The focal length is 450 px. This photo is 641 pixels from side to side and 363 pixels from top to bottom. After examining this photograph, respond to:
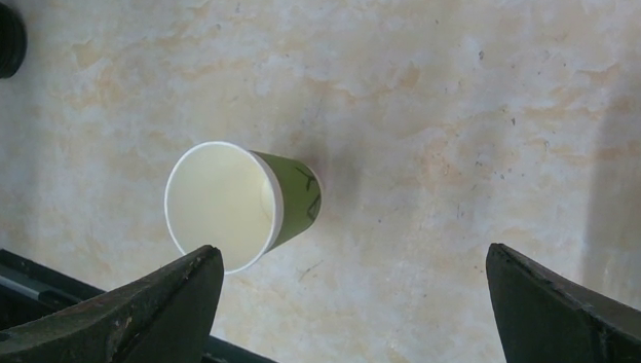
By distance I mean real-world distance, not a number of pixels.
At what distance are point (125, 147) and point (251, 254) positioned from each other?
24.2 cm

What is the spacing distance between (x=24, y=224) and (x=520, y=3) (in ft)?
1.877

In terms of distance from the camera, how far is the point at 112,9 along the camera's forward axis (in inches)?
18.81

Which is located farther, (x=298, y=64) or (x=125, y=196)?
(x=125, y=196)

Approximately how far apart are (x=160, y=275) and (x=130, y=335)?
0.078 ft

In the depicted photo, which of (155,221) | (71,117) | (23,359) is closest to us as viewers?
(23,359)

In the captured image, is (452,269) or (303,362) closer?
(452,269)

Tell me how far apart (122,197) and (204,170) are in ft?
0.654

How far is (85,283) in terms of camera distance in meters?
0.513

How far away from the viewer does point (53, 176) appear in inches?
20.64

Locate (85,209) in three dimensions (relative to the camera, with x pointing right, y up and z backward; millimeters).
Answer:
(-253, -31, -507)

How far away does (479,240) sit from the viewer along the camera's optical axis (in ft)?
1.111

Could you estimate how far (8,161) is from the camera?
55.2 cm

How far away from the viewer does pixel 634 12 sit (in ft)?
0.948

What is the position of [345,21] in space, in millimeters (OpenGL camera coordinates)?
(22, 135, -376)

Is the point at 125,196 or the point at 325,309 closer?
the point at 325,309

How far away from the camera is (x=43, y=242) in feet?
1.761

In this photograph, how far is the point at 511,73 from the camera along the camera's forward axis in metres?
0.324

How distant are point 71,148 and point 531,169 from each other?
1.542 ft

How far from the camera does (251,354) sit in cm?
44.3

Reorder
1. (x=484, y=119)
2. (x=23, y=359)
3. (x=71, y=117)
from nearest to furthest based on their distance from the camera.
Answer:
(x=23, y=359)
(x=484, y=119)
(x=71, y=117)

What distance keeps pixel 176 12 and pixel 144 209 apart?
0.197m

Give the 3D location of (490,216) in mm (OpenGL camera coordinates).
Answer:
(133, -27, -334)
